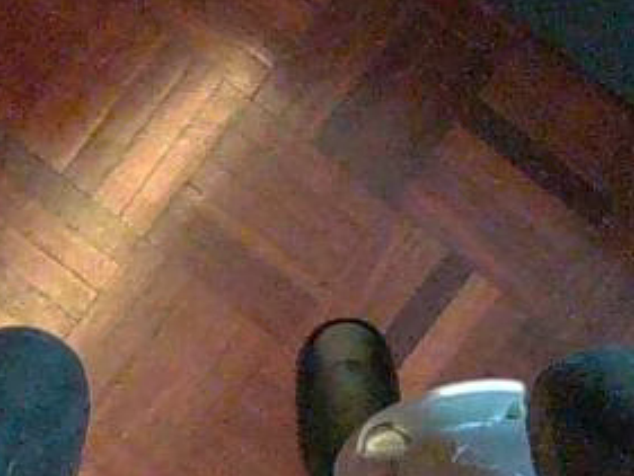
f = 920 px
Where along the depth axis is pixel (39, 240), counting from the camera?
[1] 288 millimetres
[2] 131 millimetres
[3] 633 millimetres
3
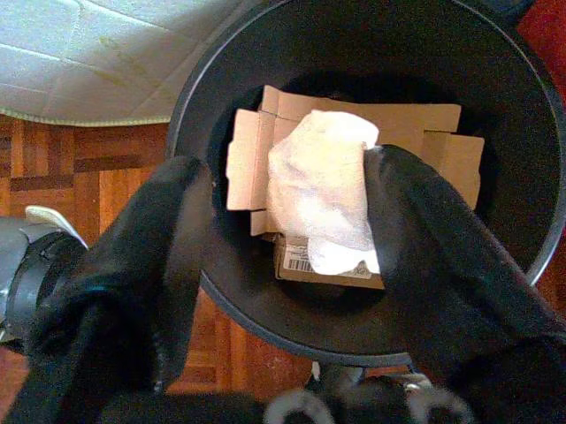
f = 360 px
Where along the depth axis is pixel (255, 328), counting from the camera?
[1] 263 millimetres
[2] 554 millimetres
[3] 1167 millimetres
1
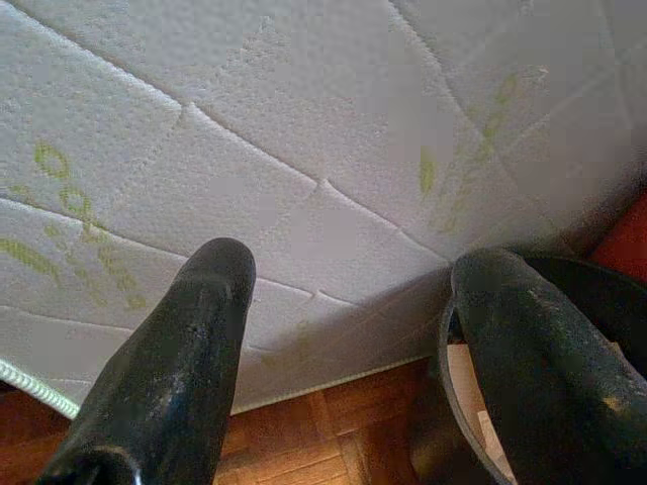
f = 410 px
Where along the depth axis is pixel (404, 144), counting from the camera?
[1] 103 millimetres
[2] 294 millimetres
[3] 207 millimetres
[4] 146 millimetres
2
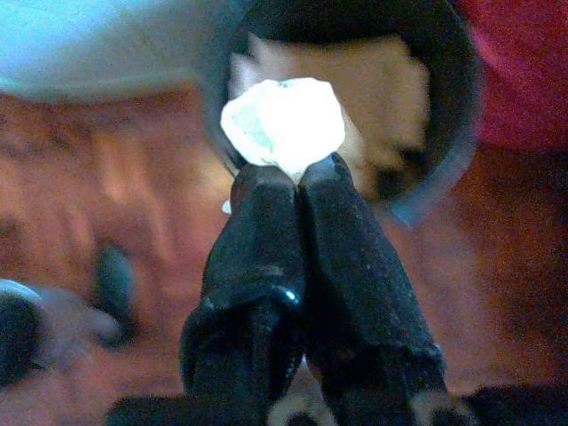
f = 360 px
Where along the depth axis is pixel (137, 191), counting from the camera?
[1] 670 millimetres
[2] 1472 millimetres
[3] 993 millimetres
1
